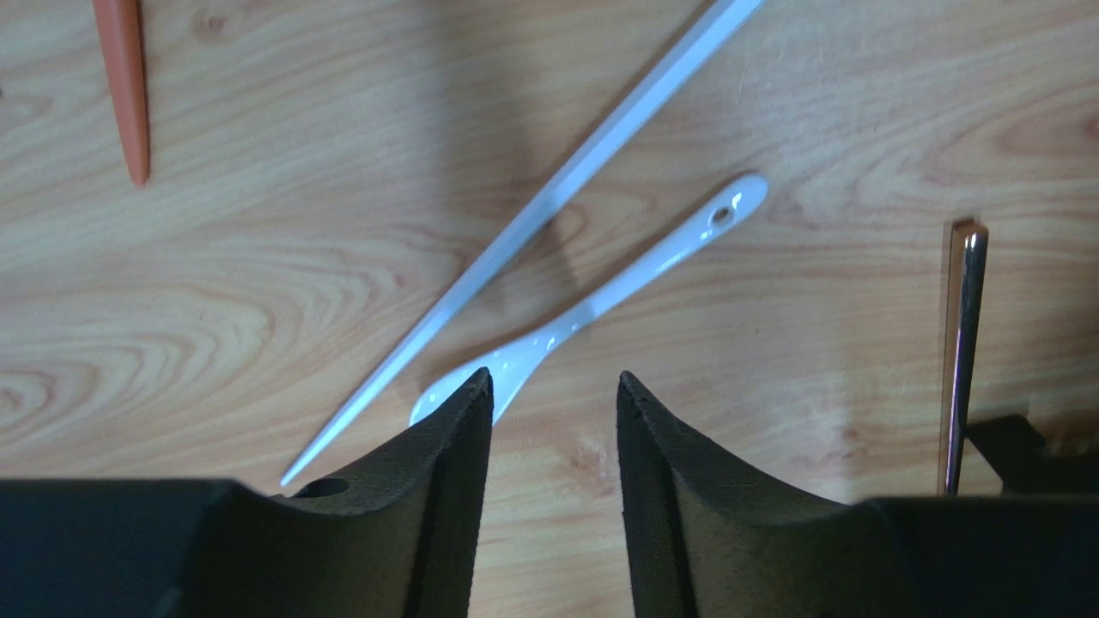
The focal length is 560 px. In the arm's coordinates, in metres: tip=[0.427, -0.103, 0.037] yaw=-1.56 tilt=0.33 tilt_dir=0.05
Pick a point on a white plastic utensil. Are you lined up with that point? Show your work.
White plastic utensil: at (513, 361)
Going straight down, the gripper lands at: (556, 335)
Gap right in the picture ~ -0.013 m
Gap up in the picture ~ -0.009 m
Picture right, in the arm's axes = (cos(yaw), sin(yaw)) = (cos(-1.56), sin(-1.56)) = (0.011, -1.000)
Picture up, in the arm's axes = (-sin(yaw), cos(yaw)) = (1.000, 0.011)
Move = gap right * picture right + gap up * picture up = -0.013 * (0.011, -1.000) + (-0.009) * (1.000, 0.011) = (-0.009, 0.013) m
Target = tip + move = (0.427, -0.103) + (-0.009, 0.013) = (0.418, -0.090) m
Distance to move = sqrt((-0.009)**2 + 0.013**2) = 0.016 m
Lined up (within 0.02 m)? 0.016 < 0.02, so yes
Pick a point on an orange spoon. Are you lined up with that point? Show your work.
Orange spoon: at (112, 27)
Going straight down, the gripper lands at: (556, 335)
Gap right in the picture ~ -0.099 m
Gap up in the picture ~ 0.084 m
Picture right, in the arm's axes = (cos(yaw), sin(yaw)) = (cos(-1.56), sin(-1.56)) = (0.011, -1.000)
Picture up, in the arm's axes = (-sin(yaw), cos(yaw)) = (1.000, 0.011)
Move = gap right * picture right + gap up * picture up = -0.099 * (0.011, -1.000) + 0.084 * (1.000, 0.011) = (0.083, 0.100) m
Target = tip + move = (0.427, -0.103) + (0.083, 0.100) = (0.510, -0.003) m
Distance to move = sqrt(0.083**2 + 0.100**2) = 0.130 m
Lined up (within 0.02 m)? 0.130 >= 0.02, so no
